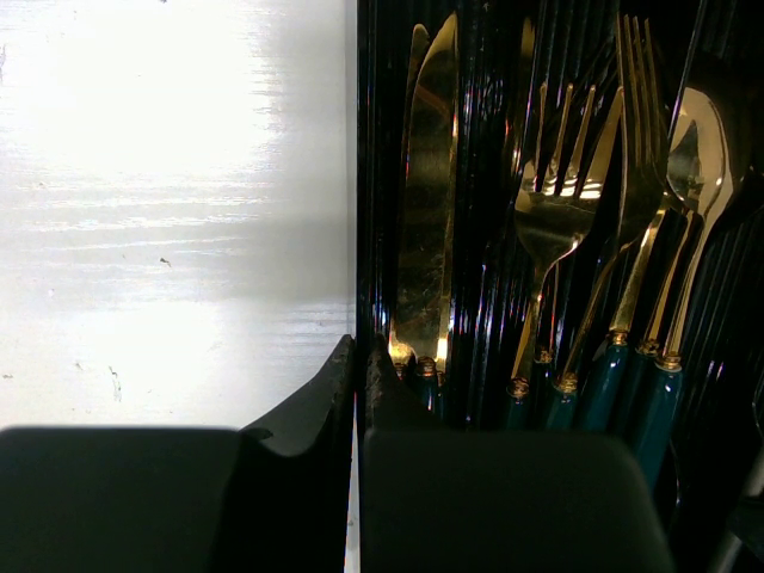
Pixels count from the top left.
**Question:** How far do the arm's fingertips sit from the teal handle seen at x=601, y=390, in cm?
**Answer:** Around 8.9 cm to the teal handle seen at x=601, y=390.

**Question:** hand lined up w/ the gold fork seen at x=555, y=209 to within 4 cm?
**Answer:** no

